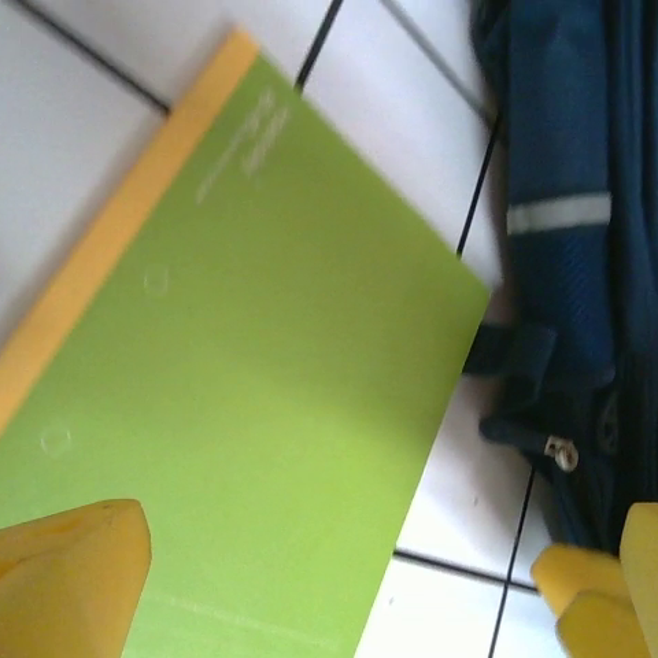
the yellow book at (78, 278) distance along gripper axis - 6 centimetres
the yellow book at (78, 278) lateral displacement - left: 8 centimetres
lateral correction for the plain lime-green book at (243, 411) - left: 4 centimetres
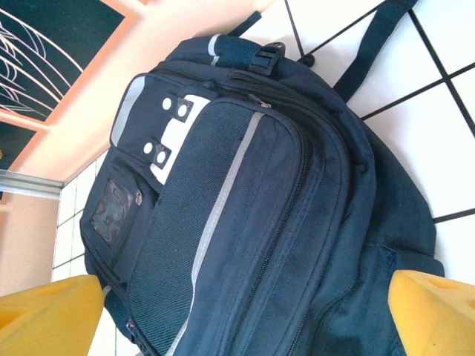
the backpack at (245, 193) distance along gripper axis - 13 centimetres
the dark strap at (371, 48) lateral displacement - right: 12 centimetres
